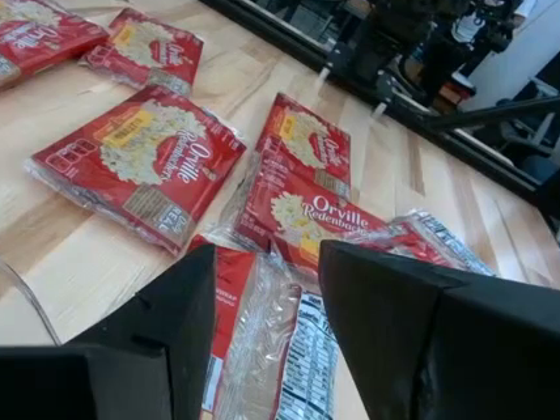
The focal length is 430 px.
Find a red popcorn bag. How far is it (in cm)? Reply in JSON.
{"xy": [149, 55], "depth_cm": 44.6}
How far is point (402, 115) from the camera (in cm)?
71.4
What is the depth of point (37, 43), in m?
0.359
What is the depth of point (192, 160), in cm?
33.5
